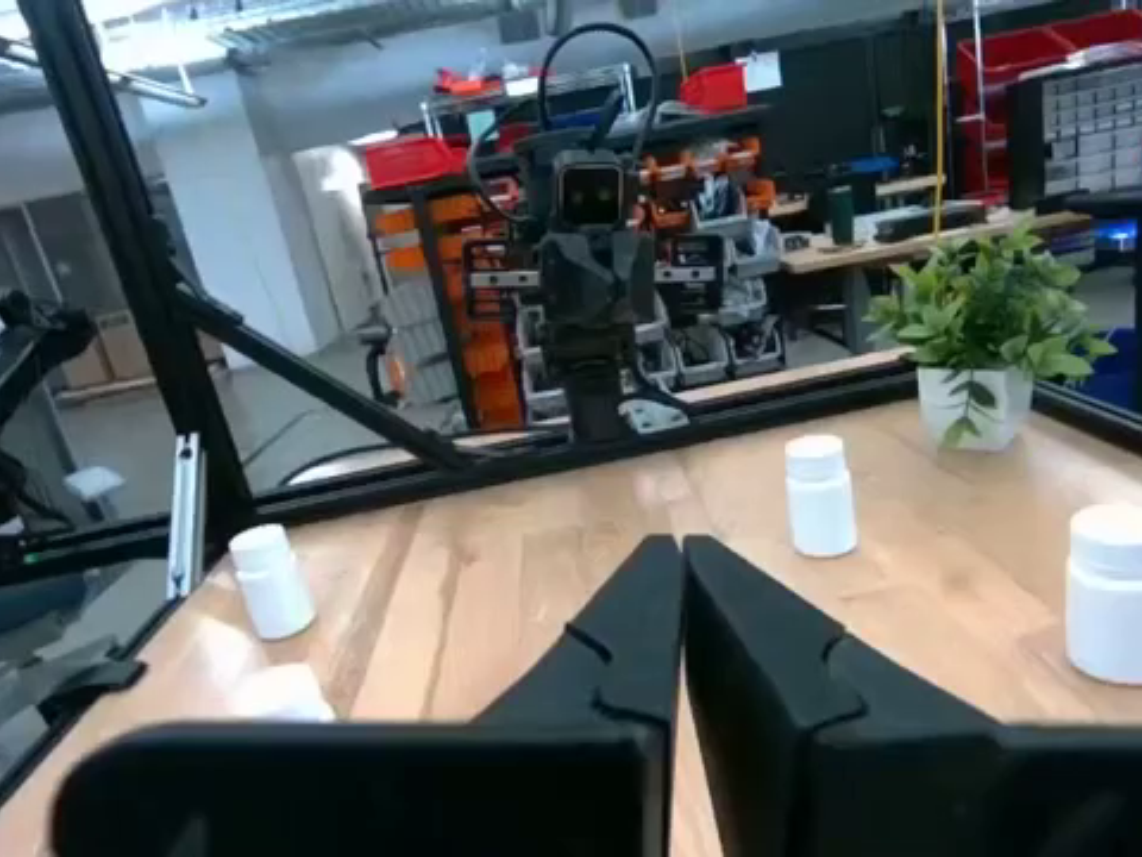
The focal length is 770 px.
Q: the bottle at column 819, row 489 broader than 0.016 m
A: Yes.
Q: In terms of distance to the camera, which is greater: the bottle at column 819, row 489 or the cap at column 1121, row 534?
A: The bottle, it's more distant.
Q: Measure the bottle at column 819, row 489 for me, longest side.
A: Roughly 0.076 m at its longest.
